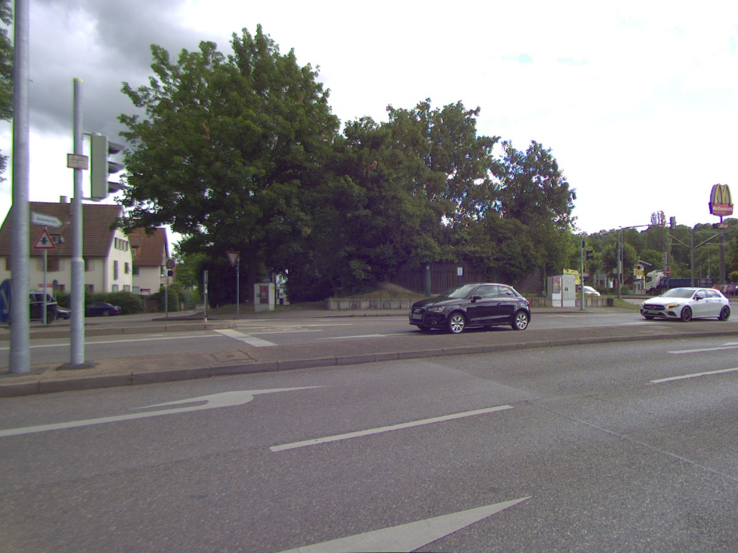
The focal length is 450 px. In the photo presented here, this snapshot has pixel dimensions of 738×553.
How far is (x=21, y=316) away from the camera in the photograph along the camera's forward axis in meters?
6.56

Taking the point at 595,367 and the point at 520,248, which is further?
the point at 520,248

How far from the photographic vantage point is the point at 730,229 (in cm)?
5756

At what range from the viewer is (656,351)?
8.87m

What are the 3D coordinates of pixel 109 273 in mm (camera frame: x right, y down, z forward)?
(-30226, -329, 55443)

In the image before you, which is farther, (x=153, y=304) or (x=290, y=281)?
(x=153, y=304)

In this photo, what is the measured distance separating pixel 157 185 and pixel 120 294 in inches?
1404

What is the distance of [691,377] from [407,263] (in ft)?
60.1

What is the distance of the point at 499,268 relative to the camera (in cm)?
2566

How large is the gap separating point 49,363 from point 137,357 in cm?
106

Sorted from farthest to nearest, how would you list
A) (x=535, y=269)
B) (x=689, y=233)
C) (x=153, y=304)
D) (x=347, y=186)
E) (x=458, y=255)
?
(x=153, y=304) → (x=689, y=233) → (x=535, y=269) → (x=458, y=255) → (x=347, y=186)

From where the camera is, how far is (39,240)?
16.4m

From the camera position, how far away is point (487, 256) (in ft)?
80.6

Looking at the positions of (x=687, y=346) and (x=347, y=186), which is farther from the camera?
(x=347, y=186)

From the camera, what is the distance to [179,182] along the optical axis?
79.1ft

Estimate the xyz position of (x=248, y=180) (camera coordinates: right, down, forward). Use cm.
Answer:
(-583, -450, 2268)

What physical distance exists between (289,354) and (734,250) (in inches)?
2715

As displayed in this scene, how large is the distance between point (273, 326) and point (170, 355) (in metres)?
5.87

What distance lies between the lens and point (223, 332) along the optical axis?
11.5 metres

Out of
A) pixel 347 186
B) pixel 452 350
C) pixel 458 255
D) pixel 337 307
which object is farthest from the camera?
pixel 458 255

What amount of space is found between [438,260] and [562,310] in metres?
6.76

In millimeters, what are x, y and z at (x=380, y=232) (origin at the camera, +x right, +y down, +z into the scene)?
(675, -2347, 25334)

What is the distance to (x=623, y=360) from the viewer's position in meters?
7.99
